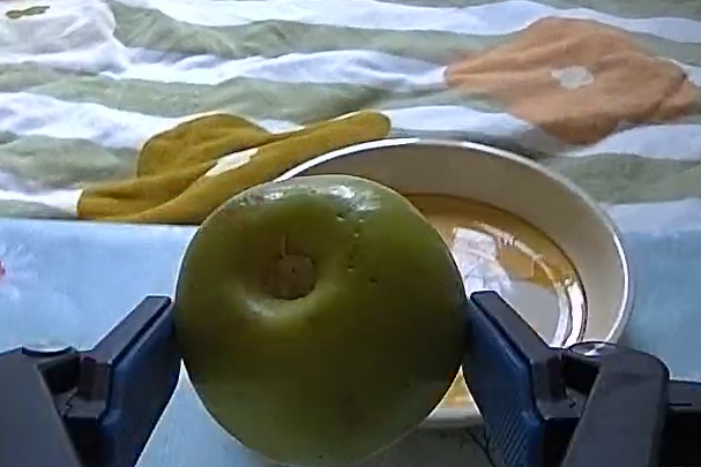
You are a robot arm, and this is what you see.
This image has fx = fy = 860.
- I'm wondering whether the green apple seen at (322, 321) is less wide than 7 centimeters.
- yes
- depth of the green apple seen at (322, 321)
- 126 millimeters
